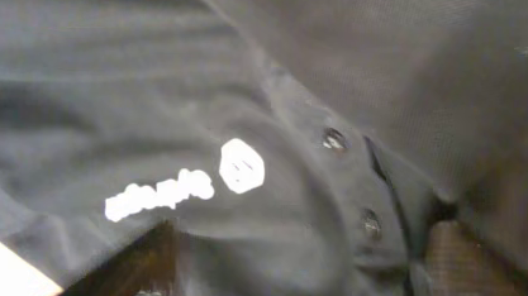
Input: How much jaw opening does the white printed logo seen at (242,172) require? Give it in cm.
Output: 2.1 cm
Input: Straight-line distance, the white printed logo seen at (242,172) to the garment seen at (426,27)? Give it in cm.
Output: 10.3 cm
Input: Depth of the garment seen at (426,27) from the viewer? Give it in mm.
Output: 157 mm
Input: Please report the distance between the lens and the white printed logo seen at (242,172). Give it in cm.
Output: 18.9 cm
